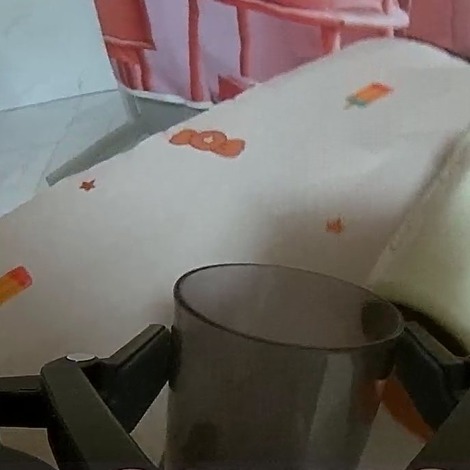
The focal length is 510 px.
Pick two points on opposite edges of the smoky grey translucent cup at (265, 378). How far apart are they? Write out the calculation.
Physical size ~ 5.3 cm
Edges: (172, 373), (381, 385)
Size in pixels = sqrt((381 - 172)**2 + (385 - 373)**2) = 209 px
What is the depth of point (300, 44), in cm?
78.1
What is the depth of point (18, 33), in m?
1.381
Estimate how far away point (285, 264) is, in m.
0.286
